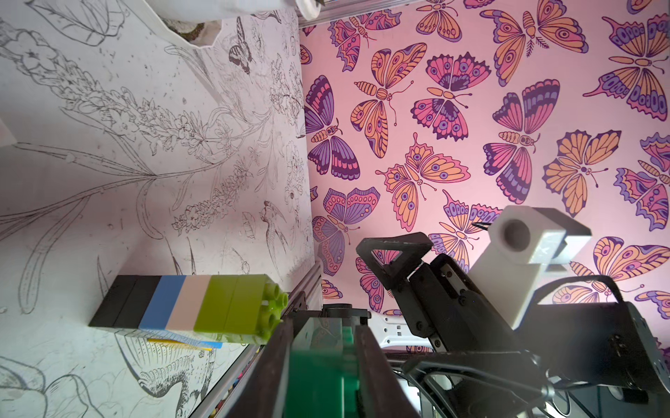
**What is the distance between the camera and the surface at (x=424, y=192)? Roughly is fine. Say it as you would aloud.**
Sixty-eight centimetres.

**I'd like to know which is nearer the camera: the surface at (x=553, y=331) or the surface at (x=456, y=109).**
The surface at (x=553, y=331).

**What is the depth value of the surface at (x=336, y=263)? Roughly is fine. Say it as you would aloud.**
Seventy-four centimetres.

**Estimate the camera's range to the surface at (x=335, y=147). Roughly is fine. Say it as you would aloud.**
Seventy-two centimetres.

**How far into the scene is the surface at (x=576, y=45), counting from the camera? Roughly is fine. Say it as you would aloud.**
Fifty-nine centimetres.

